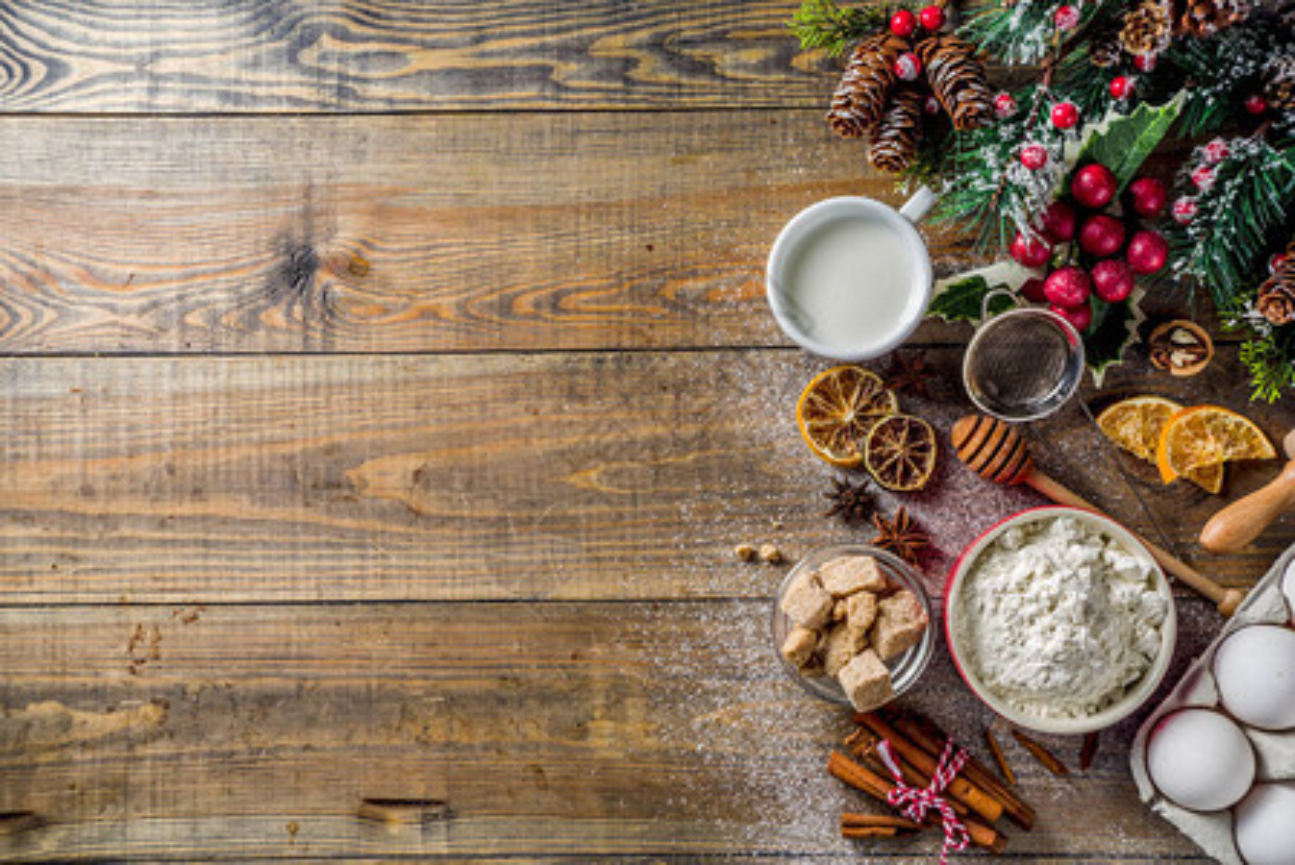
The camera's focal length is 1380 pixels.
In this image, the depth of the bundle of cinnamon sticks is roughly 0.624 m.
Measured from the camera, the cinnamon stick @ (886,788) is 0.621 m away.
The distance from the camera to the glass bowl of sugar cubes comes out to 0.599 m.
The distance from the camera to the white enamel mug is 0.614 m.
Looking through the camera, the point at (912,272) is about 0.610 m away.
The direct distance between the glass bowl of sugar cubes @ (852,627) and the white enamel mug @ (852,275) works out to 0.155 m.
From the viewpoint of this photo, the point at (462,514) is 0.642 m away.
The Euclidean distance from the bundle of cinnamon sticks @ (918,771) to the cinnamon stick @ (886,788) measures 0.017 m.
